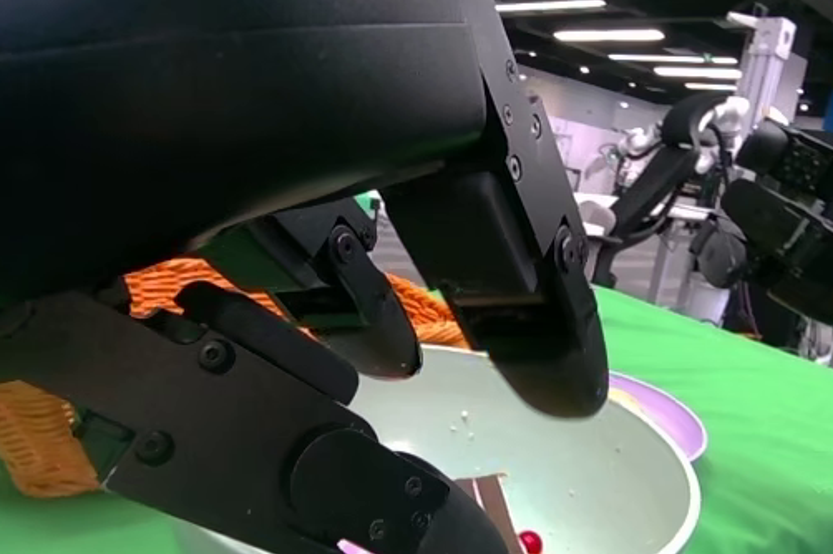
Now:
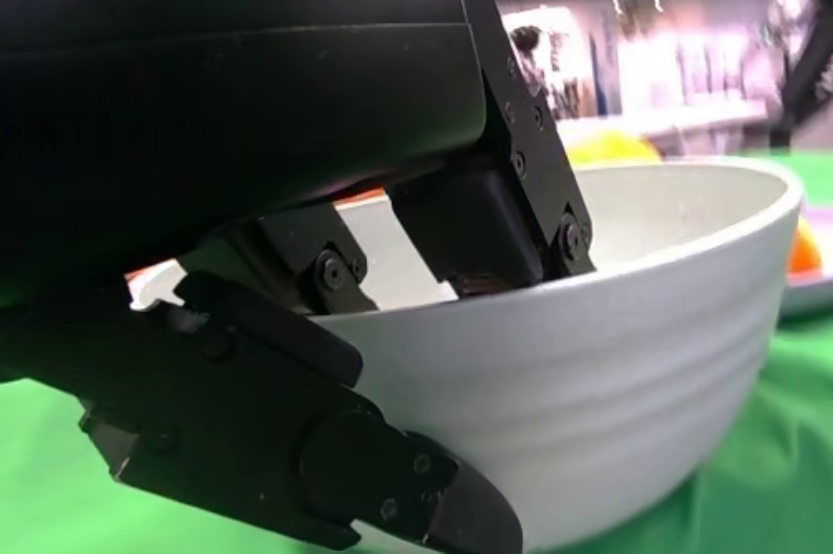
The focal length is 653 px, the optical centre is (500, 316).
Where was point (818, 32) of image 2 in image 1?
[655, 167]
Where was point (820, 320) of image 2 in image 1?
hidden
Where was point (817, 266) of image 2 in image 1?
hidden
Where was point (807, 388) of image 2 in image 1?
out of view
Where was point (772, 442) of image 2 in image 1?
out of view
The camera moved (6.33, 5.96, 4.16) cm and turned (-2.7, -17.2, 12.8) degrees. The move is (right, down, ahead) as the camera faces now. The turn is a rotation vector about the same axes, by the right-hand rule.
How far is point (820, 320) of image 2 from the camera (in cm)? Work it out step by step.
In image 1: hidden, so can't triangulate
Depth ≈ 31.0 cm
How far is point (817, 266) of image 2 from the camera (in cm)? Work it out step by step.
In image 1: hidden, so can't triangulate
Depth ≈ 33.3 cm
